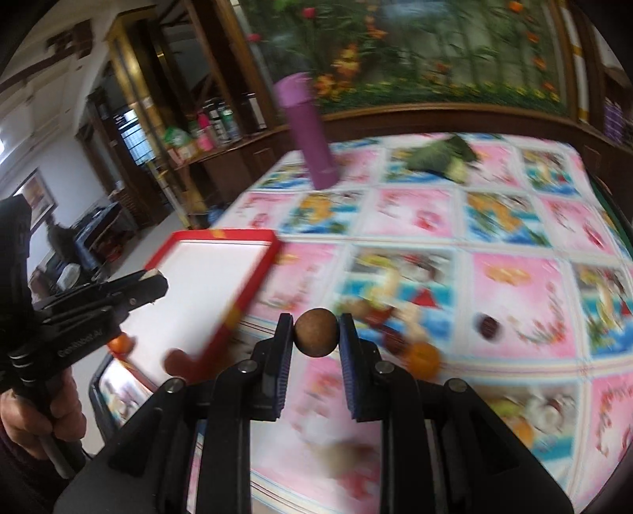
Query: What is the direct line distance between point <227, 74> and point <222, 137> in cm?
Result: They're about 49.5 cm apart.
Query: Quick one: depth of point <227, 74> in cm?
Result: Roughly 116.4 cm.
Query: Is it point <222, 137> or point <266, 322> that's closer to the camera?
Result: It's point <266, 322>.
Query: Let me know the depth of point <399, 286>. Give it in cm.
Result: Somewhere near 23.6 cm.
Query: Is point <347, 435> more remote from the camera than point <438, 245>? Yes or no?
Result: no
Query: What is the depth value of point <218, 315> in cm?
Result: It's about 27.6 cm away.
